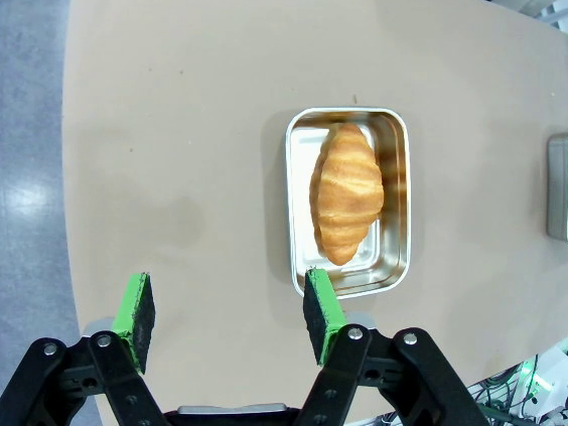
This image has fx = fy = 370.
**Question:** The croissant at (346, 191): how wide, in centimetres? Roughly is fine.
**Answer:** Close to 8 cm.

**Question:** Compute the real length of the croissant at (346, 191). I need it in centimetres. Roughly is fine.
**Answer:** I'd put the croissant at (346, 191) at 15 cm.

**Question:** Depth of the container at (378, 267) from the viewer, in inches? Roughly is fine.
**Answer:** About 15 in from the camera.

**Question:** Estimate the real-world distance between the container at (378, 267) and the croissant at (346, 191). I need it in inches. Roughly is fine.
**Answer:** Somewhere around 4 in.

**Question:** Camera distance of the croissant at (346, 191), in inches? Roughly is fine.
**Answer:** 14 in or so.

